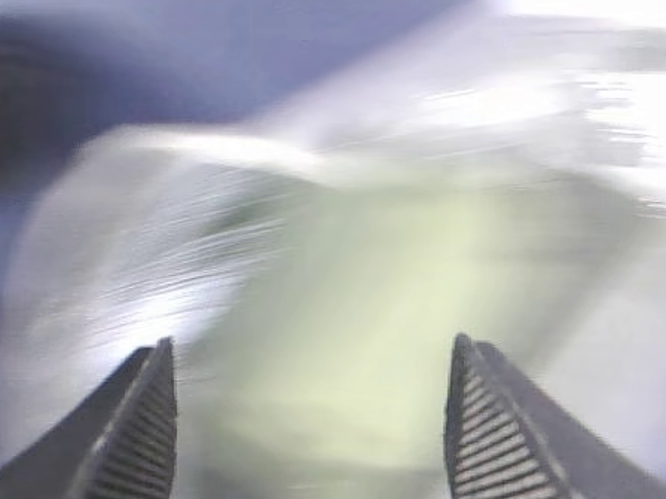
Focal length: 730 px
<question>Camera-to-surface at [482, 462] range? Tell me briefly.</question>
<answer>About 0.102 m.</answer>
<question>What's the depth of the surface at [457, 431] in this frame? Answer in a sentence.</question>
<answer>It's about 0.114 m away.</answer>
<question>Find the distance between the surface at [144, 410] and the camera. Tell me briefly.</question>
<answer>0.100 m or so.</answer>
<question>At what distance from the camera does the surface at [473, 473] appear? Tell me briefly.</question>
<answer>0.107 m or so.</answer>
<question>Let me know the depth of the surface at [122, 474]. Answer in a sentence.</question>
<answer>The depth is 0.092 m.</answer>
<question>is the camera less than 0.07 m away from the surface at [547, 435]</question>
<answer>no</answer>
